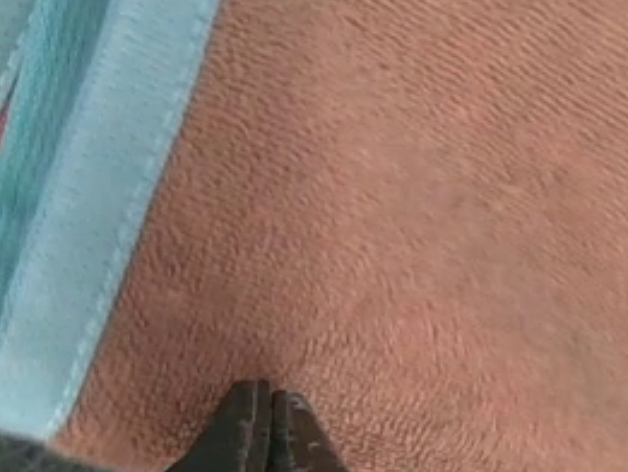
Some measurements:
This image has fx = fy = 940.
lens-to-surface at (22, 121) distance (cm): 14
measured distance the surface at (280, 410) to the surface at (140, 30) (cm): 6
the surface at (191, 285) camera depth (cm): 15
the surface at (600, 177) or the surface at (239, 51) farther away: surface at (600, 177)
